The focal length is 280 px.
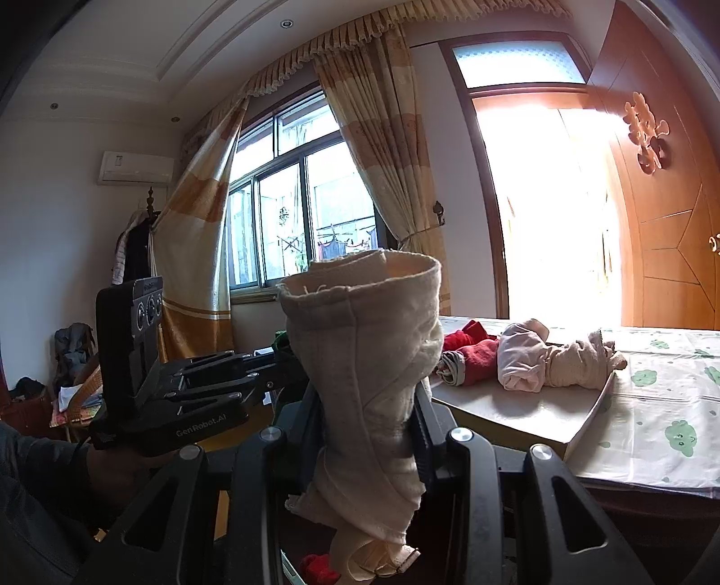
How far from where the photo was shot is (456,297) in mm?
1359

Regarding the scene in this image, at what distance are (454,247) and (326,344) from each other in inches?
53.44

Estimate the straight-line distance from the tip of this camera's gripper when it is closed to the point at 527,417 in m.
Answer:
0.219

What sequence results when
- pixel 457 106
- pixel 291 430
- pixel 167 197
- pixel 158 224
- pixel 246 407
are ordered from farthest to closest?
pixel 167 197
pixel 158 224
pixel 457 106
pixel 246 407
pixel 291 430

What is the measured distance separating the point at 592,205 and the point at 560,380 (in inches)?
111.67

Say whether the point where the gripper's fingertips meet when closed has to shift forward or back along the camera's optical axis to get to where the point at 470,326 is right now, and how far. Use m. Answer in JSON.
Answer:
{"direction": "forward", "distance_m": 0.339}

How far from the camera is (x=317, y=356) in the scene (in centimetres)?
8.7

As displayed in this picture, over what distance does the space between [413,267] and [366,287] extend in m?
0.034

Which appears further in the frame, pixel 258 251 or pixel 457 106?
pixel 258 251

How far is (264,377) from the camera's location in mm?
182

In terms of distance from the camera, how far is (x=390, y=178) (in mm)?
1300

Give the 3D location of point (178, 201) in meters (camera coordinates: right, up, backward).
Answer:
(-1.433, 0.842, -1.662)

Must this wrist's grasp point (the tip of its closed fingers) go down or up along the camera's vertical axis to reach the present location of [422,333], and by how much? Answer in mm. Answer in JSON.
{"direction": "up", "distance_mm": 29}

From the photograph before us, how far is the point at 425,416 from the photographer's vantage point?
0.286 feet

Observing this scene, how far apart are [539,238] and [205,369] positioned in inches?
114.73

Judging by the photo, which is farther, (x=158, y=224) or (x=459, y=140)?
(x=158, y=224)

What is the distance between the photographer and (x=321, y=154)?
5.532 feet

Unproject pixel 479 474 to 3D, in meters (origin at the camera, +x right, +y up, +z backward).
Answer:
(0.030, -0.043, -0.059)

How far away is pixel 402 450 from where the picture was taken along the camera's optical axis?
9.0cm

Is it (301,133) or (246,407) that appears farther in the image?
(301,133)

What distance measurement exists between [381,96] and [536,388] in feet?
5.313

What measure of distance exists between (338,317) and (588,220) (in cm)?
306.3

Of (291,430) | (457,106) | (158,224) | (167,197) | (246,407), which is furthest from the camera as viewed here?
(167,197)

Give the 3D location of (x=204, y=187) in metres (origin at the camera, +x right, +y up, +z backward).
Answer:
(-1.230, 0.948, -1.723)

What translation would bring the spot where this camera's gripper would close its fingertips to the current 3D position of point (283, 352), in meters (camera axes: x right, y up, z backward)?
(-0.064, 0.004, -0.078)

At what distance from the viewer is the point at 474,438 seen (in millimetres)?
73

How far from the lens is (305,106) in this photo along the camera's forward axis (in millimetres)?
1702
